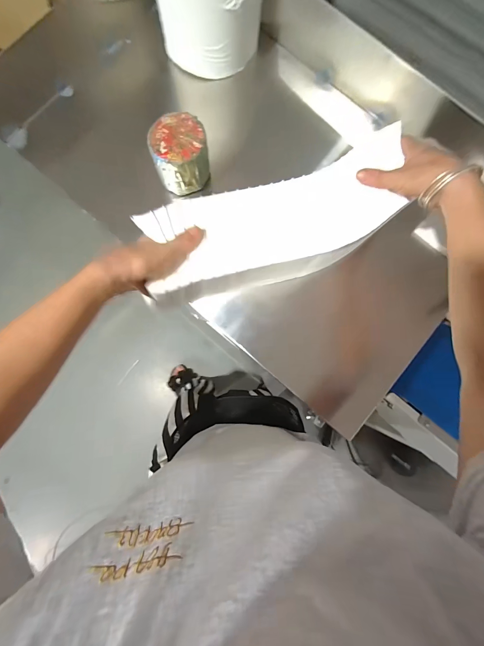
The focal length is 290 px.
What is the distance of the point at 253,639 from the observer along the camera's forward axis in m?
0.140

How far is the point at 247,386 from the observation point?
1206 mm

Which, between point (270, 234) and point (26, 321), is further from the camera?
point (270, 234)

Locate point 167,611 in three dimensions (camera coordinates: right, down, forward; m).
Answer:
(-0.041, 0.161, 0.159)

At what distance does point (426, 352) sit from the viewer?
488 millimetres

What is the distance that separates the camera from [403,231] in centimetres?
53.9

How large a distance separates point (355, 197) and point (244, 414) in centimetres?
38.2

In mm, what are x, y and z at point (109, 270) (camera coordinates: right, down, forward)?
(-145, -57, 312)

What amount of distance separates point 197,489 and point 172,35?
71.6 centimetres

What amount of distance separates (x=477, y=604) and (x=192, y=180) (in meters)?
0.550

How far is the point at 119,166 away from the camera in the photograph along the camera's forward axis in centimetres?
77.2

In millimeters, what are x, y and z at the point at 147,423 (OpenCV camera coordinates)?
(-470, 499, 1419)

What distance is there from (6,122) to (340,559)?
0.788m

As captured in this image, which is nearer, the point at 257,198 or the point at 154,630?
the point at 154,630

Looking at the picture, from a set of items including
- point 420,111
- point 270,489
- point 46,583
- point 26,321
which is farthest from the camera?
point 420,111

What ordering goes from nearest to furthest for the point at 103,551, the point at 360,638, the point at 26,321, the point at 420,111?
the point at 360,638 < the point at 103,551 < the point at 26,321 < the point at 420,111

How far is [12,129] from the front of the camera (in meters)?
0.521

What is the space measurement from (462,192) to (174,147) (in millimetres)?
381

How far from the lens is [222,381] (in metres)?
1.285

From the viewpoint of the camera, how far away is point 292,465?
26.0 cm

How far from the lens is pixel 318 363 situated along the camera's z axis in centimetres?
64.5

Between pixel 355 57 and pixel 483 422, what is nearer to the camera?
pixel 483 422
